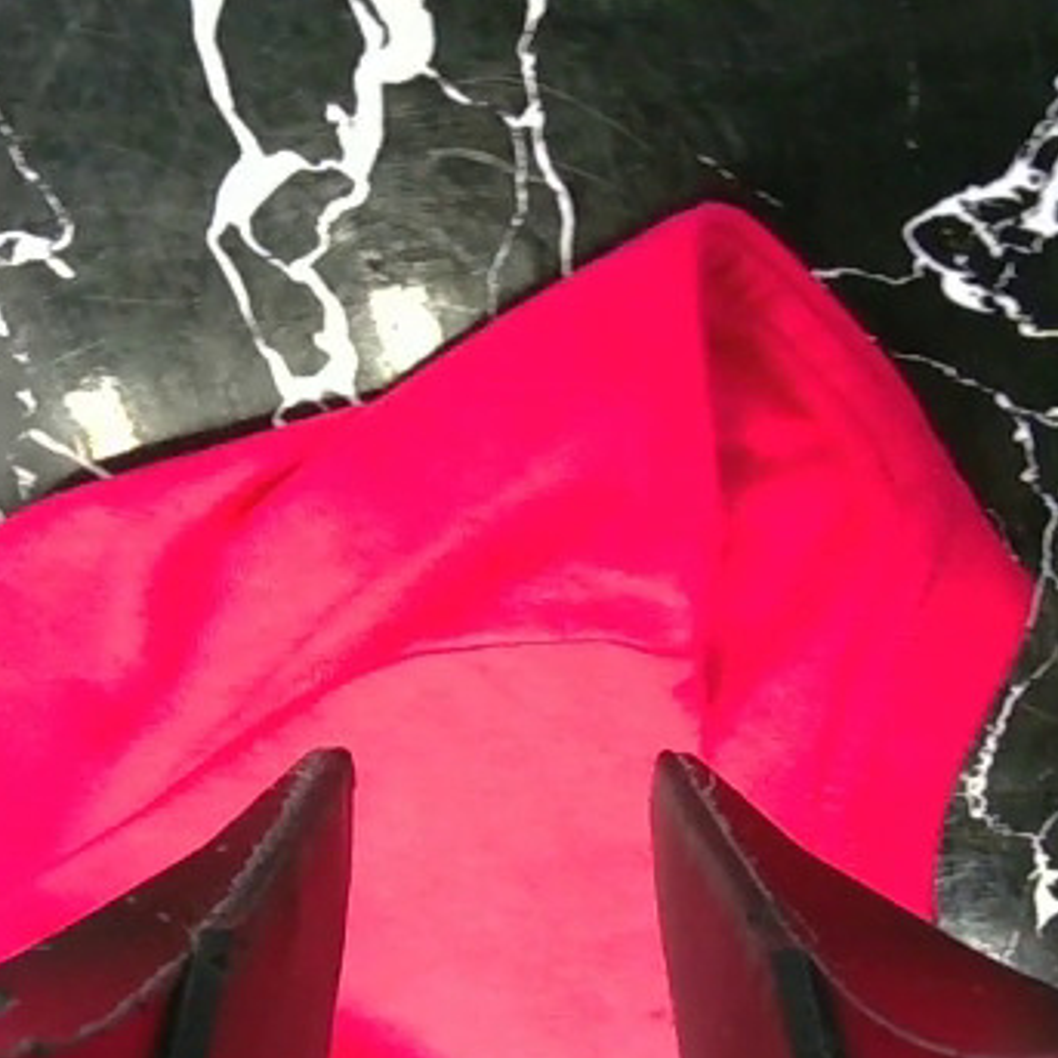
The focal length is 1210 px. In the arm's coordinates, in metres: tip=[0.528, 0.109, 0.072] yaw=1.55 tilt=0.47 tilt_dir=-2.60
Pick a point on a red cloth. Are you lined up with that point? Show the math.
Red cloth: at (667, 513)
Spot straight below the gripper: (575, 614)
Error right in the picture ~ 0.014 m
Error up in the picture ~ 0.019 m
Picture right, in the arm's axes = (cos(yaw), sin(yaw)) = (cos(1.55), sin(1.55)) = (0.021, 1.000)
Picture up, in the arm's axes = (-sin(yaw), cos(yaw)) = (-1.000, 0.021)
Move = error right * picture right + error up * picture up = 0.014 * (0.021, 1.000) + 0.019 * (-1.000, 0.021) = (-0.019, 0.014) m
Target = tip + move = (0.528, 0.109) + (-0.019, 0.014) = (0.509, 0.123) m
Length of the move = sqrt((-0.019)**2 + 0.014**2) = 0.024 m
Lined up (within 0.02 m)? 0.024 >= 0.02, so no
